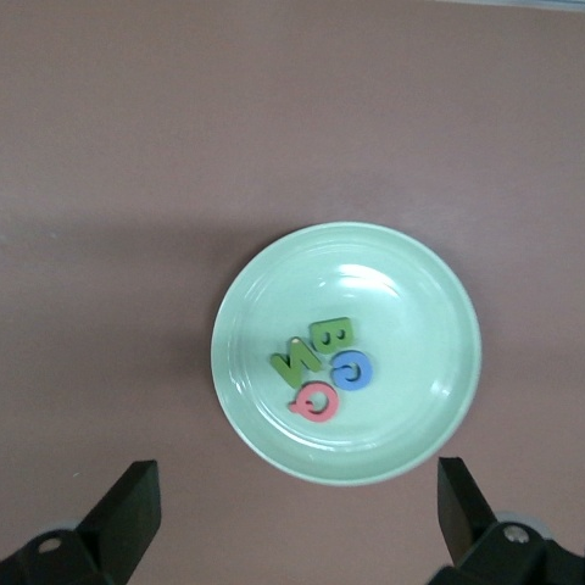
What's the minimum gripper opening that fits around the pale green plate at (424, 306)? Reply in plain English.
=> About 7.9 inches across.
